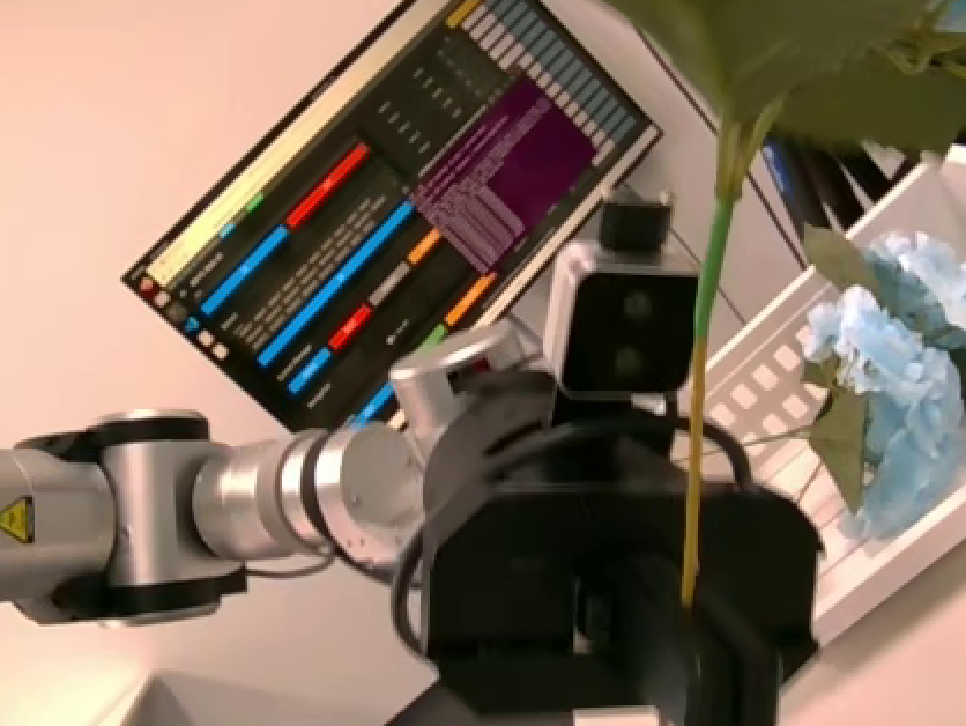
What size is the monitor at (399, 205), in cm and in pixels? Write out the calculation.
Real span ≈ 109.6 cm
Opposite edges: (227, 373), (572, 38)
Span in pixels = √((572 − 227)² + (373 − 38)²) = 481 px
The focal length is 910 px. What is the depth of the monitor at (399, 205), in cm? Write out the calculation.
Depth = focal length × real span ÷ span in pixels = 910 × 109.6 ÷ 481 = 207.4 cm
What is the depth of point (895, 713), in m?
0.54
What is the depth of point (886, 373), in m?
0.61
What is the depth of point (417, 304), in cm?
195.5
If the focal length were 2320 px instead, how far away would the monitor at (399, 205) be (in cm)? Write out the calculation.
Depth = focal length × real span ÷ span in pixels = 2320 × 109.6 ÷ 481 = 528.6 cm
